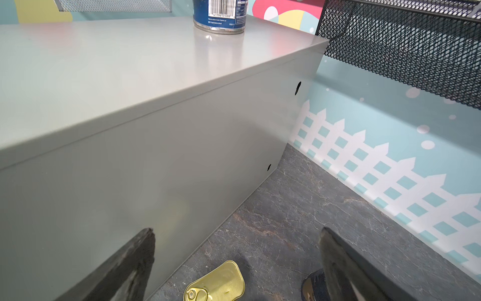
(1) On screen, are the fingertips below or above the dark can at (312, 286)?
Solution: Above.
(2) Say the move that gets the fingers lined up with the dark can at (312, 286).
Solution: Right by 137 millimetres, down by 260 millimetres.
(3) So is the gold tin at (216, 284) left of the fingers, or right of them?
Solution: Left.
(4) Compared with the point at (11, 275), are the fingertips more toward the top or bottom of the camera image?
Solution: Top.
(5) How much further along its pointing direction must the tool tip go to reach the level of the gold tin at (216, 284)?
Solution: 97 millimetres.
